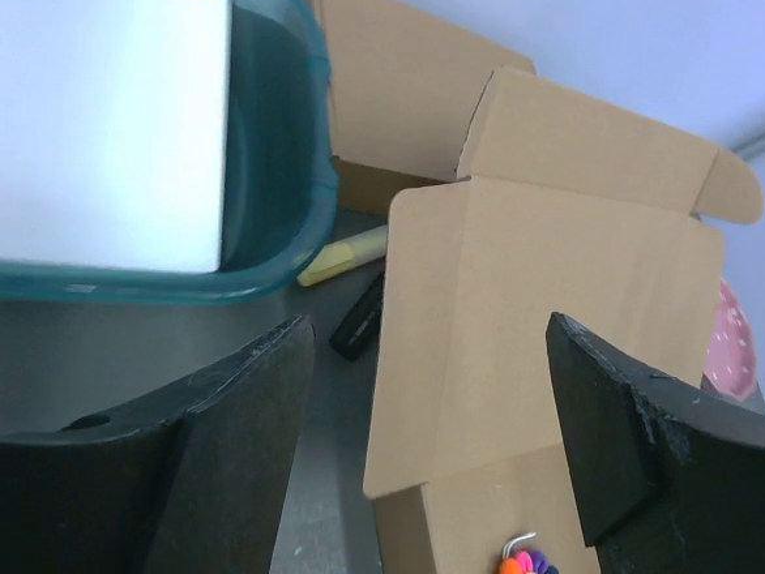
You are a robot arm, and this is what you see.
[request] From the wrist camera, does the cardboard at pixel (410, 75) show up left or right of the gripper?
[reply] left
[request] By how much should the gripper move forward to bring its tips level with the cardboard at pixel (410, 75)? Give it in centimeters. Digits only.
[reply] 31.7
